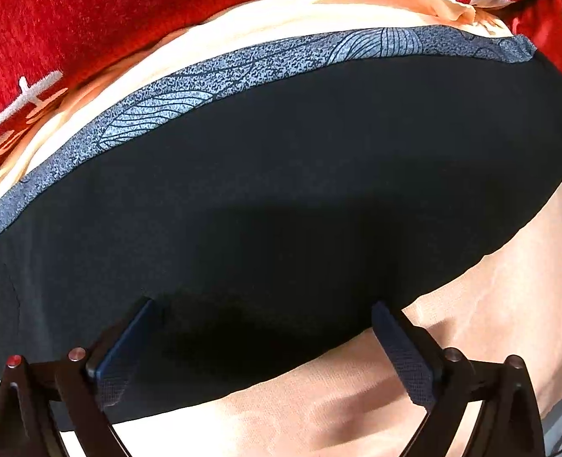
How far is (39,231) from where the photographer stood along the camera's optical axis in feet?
0.488

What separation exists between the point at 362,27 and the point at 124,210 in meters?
0.240

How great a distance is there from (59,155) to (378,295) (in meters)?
0.255

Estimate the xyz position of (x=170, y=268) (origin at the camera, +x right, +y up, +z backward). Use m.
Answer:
(-0.061, -0.022, -0.133)

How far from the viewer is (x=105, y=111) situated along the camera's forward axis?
0.150m

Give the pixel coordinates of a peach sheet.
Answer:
[472, 316]

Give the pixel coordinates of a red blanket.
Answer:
(95, 1)

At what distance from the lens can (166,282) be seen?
0.431 ft

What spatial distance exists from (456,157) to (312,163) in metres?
0.100

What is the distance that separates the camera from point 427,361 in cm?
6.9

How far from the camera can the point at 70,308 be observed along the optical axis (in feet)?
0.445

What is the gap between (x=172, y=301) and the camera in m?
0.129

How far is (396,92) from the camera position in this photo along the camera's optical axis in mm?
145

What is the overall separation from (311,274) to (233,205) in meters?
0.055

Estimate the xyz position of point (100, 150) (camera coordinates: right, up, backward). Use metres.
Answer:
(-0.134, 0.058, -0.153)

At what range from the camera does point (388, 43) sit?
5.80 inches
